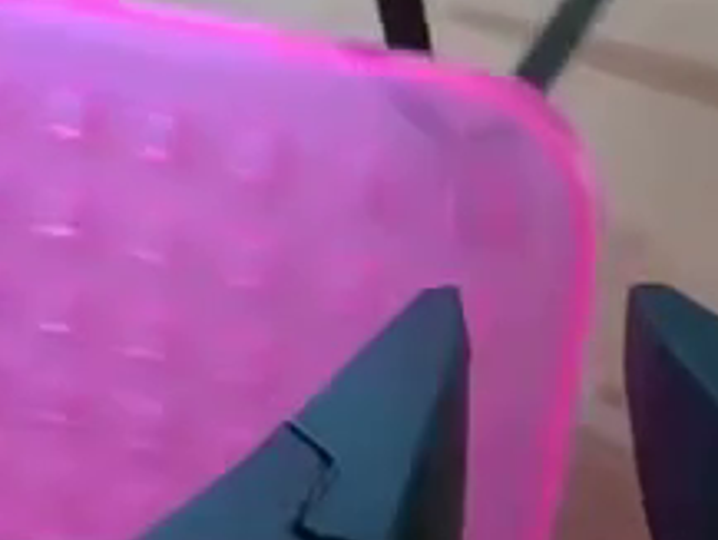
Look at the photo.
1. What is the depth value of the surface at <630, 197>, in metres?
0.263 metres.
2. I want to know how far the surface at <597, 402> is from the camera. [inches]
9.3 inches.
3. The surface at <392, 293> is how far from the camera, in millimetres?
145 millimetres.
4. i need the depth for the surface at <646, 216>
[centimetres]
25.9 centimetres.
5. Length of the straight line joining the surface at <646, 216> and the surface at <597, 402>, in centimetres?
5.1 centimetres.
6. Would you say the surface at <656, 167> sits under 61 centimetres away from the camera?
Yes.
